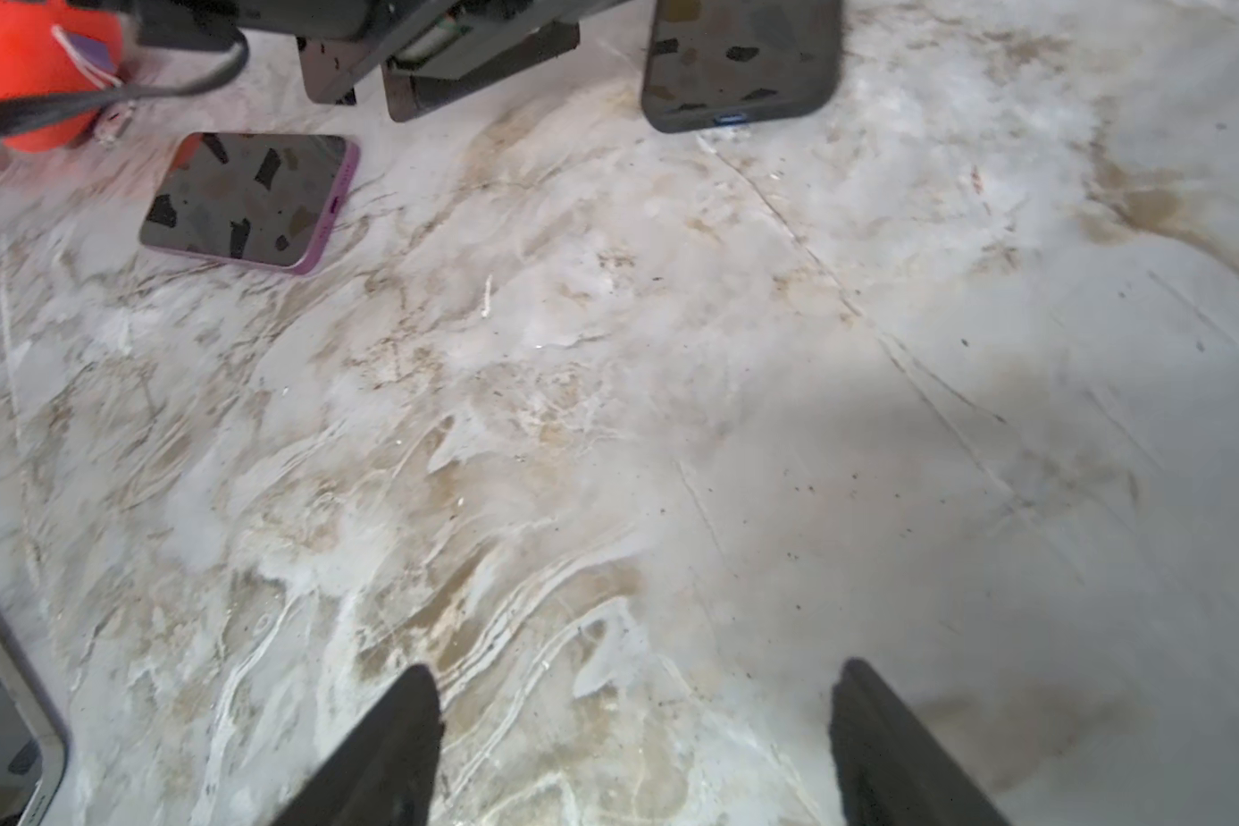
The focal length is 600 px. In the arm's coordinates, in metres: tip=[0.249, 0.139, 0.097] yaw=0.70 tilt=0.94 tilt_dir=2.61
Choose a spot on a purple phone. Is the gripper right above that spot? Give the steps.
Purple phone: at (252, 199)
Going straight down, the gripper lands at: (756, 662)
Error right in the picture ≈ -0.248 m
Error up in the picture ≈ 0.204 m
Picture right, in the arm's axes = (cos(yaw), sin(yaw)) = (cos(0.70), sin(0.70)) = (0.765, 0.644)
Picture up, in the arm's axes = (-sin(yaw), cos(yaw)) = (-0.644, 0.765)
Move = error right · picture right + error up · picture up = -0.248 · (0.765, 0.644) + 0.204 · (-0.644, 0.765) = (-0.321, -0.004) m
Goal = tip + move = (0.249, 0.139) + (-0.321, -0.004) = (-0.072, 0.135) m
Distance to move = √((-0.321)² + (-0.004)²) = 0.321 m
Lined up (within 0.02 m)? 0.321 ≥ 0.02, so no
